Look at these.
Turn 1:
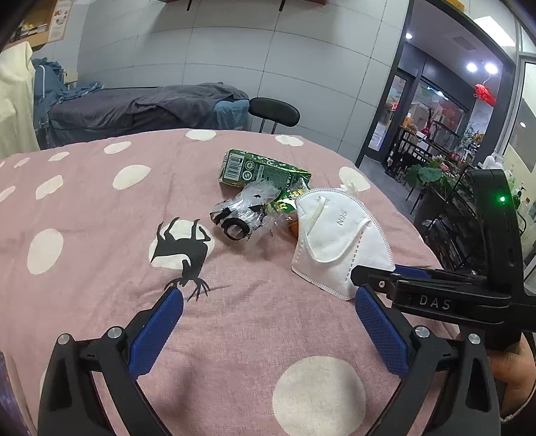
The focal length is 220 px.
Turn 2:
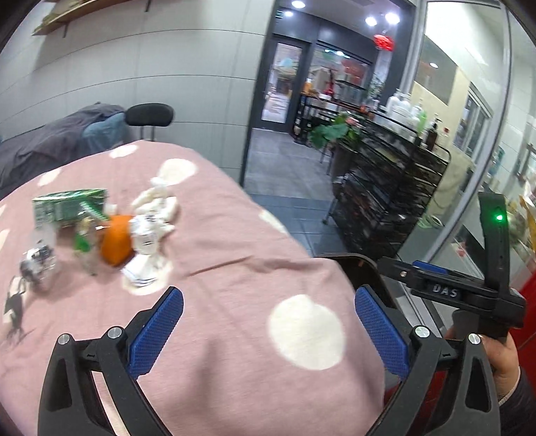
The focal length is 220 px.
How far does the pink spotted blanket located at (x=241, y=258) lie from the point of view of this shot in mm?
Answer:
203
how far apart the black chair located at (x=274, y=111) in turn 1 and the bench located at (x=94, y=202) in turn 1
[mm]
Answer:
1115
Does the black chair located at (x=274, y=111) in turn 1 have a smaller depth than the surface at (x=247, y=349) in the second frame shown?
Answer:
No.
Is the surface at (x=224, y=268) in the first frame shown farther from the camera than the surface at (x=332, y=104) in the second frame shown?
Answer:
No.
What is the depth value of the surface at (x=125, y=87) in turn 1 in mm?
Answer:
1359
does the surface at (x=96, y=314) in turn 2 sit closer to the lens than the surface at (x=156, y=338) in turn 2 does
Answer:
No.
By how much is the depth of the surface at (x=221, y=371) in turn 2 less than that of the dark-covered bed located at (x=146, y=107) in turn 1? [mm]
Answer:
563
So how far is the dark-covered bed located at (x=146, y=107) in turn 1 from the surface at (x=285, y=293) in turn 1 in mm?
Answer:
875
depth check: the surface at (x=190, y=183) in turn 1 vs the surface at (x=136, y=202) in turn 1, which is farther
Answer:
surface at (x=190, y=183) in turn 1
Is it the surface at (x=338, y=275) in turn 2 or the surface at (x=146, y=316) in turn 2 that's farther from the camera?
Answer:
surface at (x=338, y=275) in turn 2
